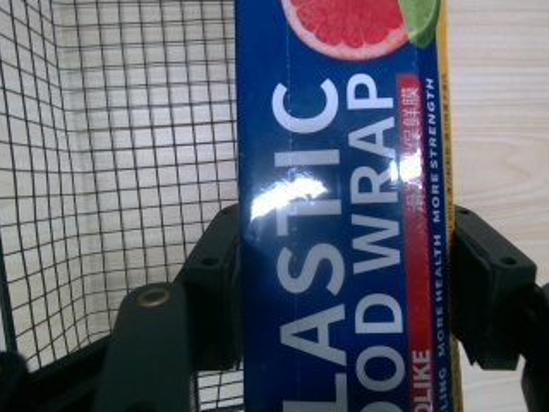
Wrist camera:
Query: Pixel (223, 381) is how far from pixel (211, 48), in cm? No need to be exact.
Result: 22cm
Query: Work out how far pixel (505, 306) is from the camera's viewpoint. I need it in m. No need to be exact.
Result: 0.07m
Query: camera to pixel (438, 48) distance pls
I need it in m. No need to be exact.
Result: 0.07m
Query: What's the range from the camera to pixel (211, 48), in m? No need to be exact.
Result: 0.24m
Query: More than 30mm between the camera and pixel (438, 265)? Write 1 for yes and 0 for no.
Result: 1
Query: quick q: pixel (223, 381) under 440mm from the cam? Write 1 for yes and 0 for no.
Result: 1
